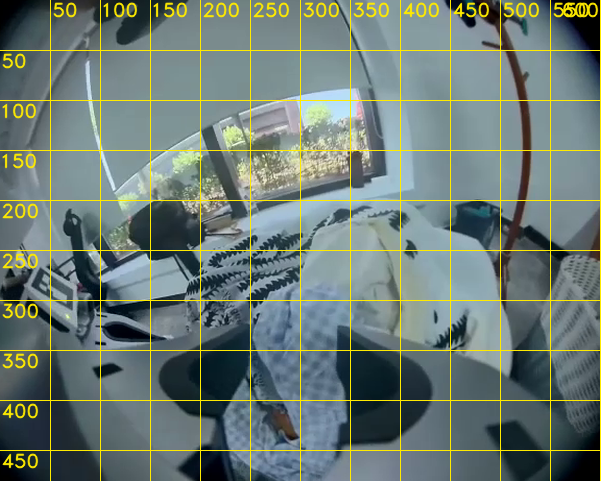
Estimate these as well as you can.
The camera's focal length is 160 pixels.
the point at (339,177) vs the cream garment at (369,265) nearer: The cream garment at (369,265).
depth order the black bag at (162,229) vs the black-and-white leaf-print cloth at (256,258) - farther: The black bag.
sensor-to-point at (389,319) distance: 236 mm.
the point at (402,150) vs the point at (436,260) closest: The point at (436,260).
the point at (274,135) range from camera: 843 mm.
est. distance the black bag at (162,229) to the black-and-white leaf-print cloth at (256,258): 632 mm.
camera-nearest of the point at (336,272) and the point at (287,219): The point at (336,272).
